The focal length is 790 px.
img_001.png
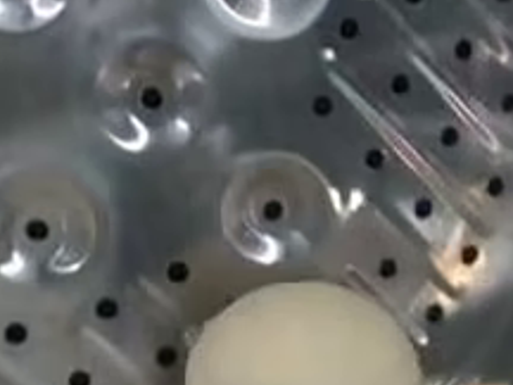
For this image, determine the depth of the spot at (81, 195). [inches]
9.2 inches
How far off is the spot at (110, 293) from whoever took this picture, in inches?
9.4 inches
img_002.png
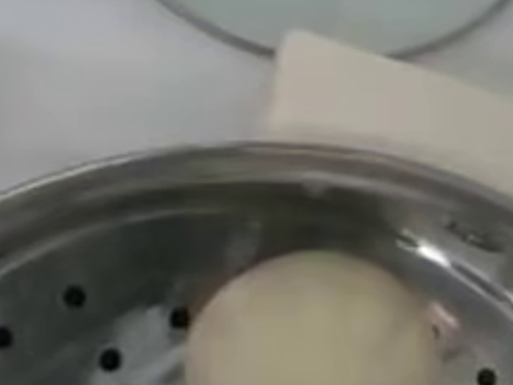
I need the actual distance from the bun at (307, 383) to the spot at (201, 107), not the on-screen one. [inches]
8.3 inches
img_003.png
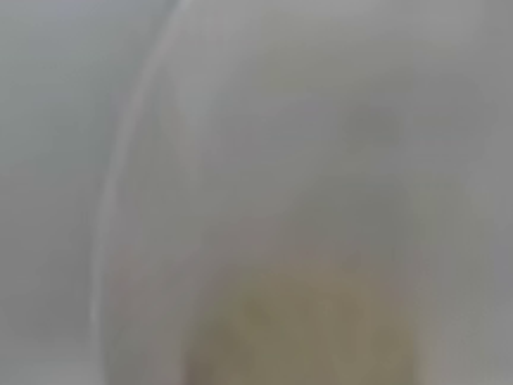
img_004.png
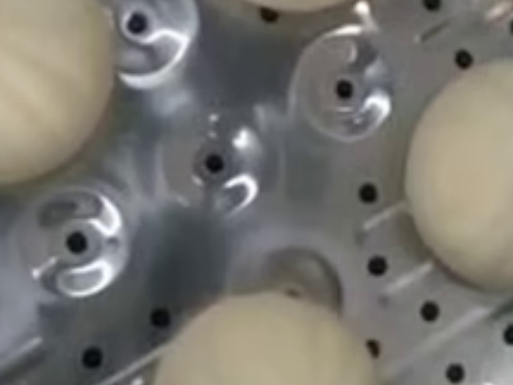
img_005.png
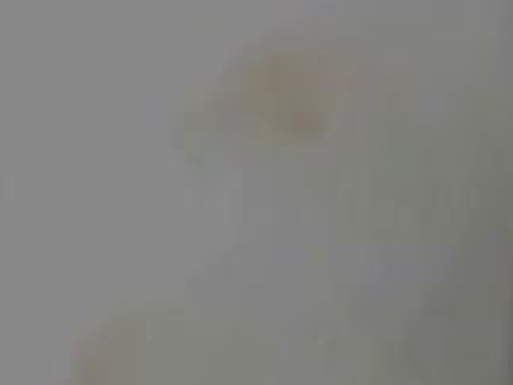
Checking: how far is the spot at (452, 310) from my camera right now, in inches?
24.2 inches
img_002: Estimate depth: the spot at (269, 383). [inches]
8.7 inches
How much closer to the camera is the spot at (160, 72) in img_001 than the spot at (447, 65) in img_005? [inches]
14.8 inches
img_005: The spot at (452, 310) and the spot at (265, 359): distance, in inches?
6.1 inches
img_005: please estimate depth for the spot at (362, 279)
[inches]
23.7 inches
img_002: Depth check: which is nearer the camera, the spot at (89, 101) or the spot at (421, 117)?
The spot at (421, 117)
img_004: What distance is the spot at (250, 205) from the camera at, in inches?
10.2 inches
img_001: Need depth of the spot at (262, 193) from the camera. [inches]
9.6 inches
